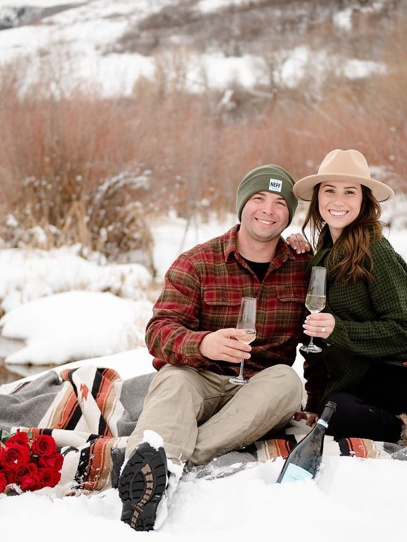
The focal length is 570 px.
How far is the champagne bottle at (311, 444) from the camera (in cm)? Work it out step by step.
Edge pixels: (330, 401), (295, 481)
Physical size ~ 39.3 cm
Apparent size = sqrt((330 - 295)**2 + (481 - 401)**2) = 87 px
Depth = focal length * physical size / apparent size = 570 * 39.3 / 87 = 257.5 cm
